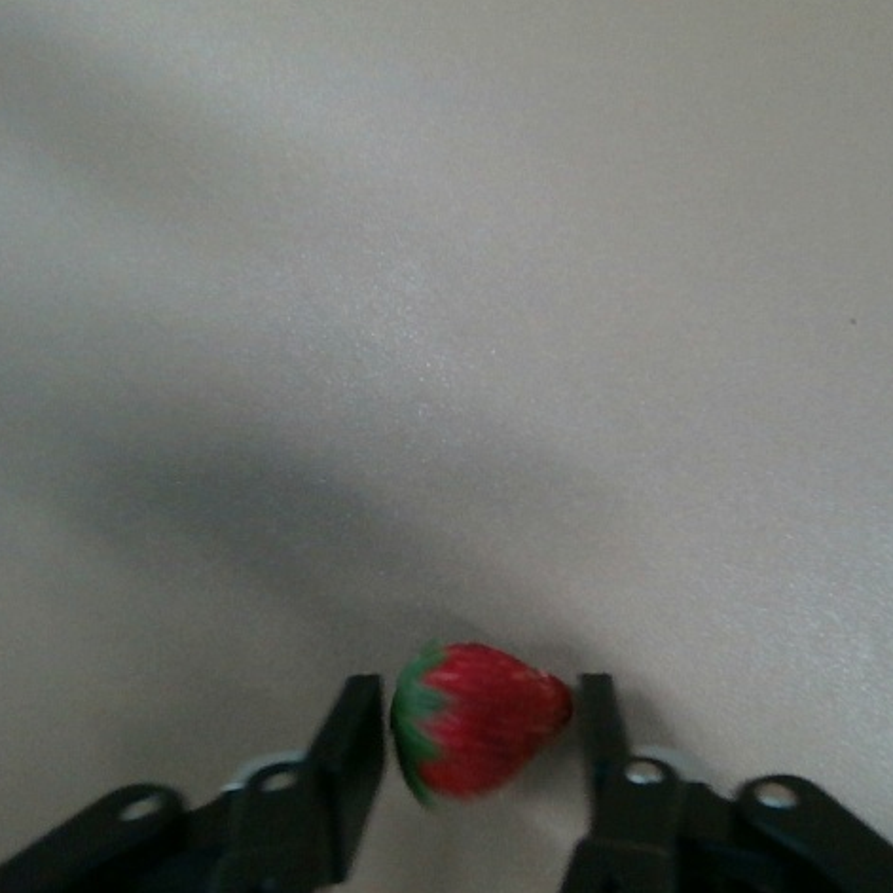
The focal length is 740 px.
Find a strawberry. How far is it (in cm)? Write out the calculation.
Position in the image: (474, 711)
Edges: (405, 776), (521, 660)
Apparent size = √((521 - 405)² + (776 - 660)²) = 164 px
Actual size ≈ 3.1 cm
Distance from the camera = focal length · actual size / apparent size = 740 · 3.1 / 164 = 14.0 cm
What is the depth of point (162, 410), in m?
0.193
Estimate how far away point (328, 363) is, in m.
0.189
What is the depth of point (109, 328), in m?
0.200
